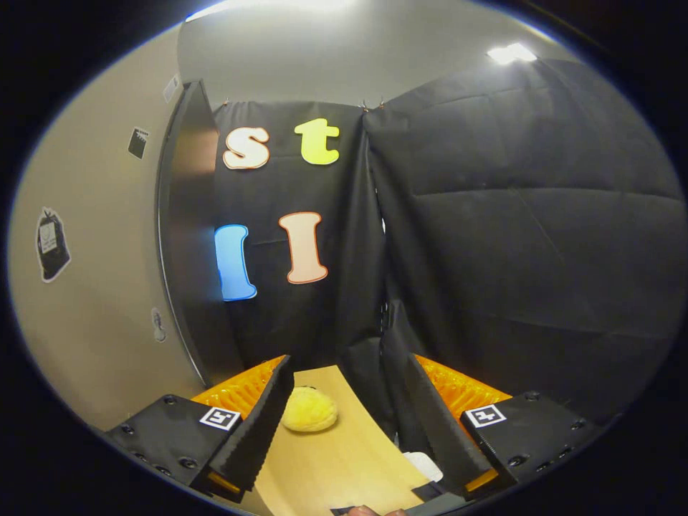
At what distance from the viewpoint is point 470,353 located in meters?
0.59

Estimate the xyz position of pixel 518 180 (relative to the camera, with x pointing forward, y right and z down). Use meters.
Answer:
(0.417, 0.434, -0.225)

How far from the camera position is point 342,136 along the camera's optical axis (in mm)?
926

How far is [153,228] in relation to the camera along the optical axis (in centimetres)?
21.7

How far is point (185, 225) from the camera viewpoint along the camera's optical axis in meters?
0.31

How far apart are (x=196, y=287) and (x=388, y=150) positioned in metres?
0.85

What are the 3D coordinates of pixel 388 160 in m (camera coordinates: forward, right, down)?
(0.827, 0.177, -0.441)

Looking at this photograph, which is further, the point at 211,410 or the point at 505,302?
the point at 505,302

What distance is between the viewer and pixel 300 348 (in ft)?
3.02

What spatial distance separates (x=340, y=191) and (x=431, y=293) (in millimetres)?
597

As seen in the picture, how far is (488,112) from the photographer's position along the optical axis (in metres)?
0.43

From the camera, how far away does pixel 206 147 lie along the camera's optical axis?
15.30 inches

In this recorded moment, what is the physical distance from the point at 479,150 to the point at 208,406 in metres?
0.74

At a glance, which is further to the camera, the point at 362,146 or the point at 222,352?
the point at 362,146

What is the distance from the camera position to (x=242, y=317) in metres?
0.81

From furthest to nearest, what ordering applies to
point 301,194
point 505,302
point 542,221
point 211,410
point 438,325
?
point 301,194 → point 438,325 → point 505,302 → point 542,221 → point 211,410

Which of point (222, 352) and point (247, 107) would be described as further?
point (247, 107)

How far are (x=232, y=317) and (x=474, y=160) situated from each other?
1.02m

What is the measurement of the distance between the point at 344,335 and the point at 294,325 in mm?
239

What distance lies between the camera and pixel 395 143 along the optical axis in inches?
30.61

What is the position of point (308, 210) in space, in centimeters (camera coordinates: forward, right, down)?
(90.1, -14.4, -21.9)

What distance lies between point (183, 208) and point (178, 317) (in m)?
0.20

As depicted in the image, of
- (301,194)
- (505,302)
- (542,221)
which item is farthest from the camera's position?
(301,194)
